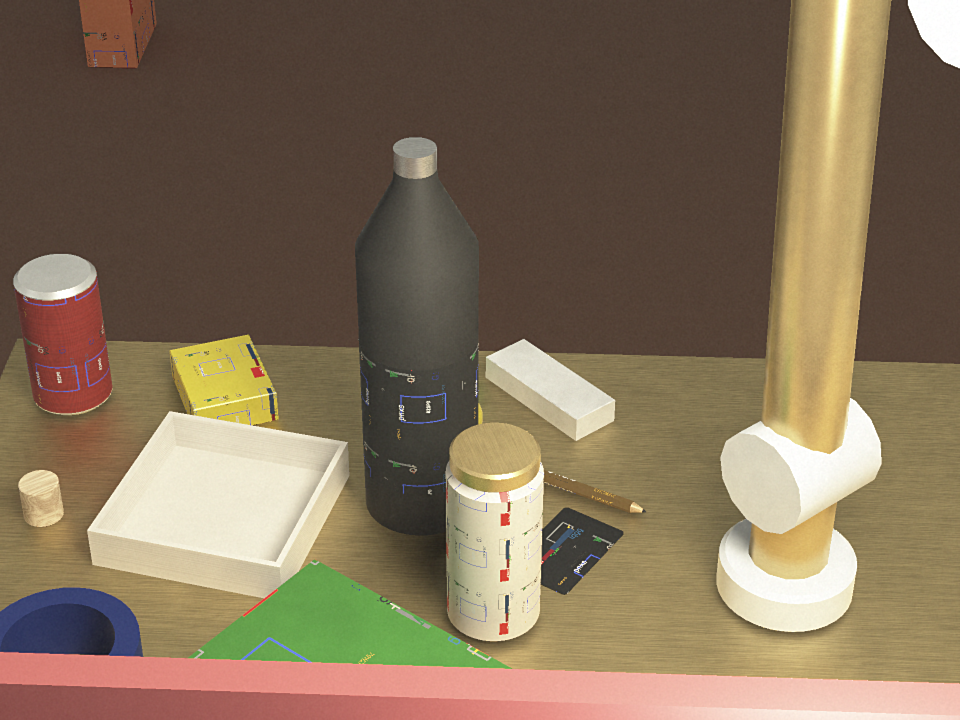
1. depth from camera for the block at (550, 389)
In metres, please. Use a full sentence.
The distance between the lens and the block at (550, 389) is 1.50 meters.
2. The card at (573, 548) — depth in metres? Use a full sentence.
The distance from the camera to the card at (573, 548) is 1.37 meters.
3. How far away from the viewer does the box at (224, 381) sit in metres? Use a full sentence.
The camera sees the box at (224, 381) at a depth of 1.50 meters.
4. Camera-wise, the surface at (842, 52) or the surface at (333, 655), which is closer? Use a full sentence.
Depth-wise, of the surface at (842, 52) and the surface at (333, 655), the nearer is the surface at (842, 52).
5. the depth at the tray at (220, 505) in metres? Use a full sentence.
The camera sees the tray at (220, 505) at a depth of 1.41 meters.
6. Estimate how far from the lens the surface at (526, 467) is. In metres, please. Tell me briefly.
The surface at (526, 467) is at a depth of 1.21 meters.
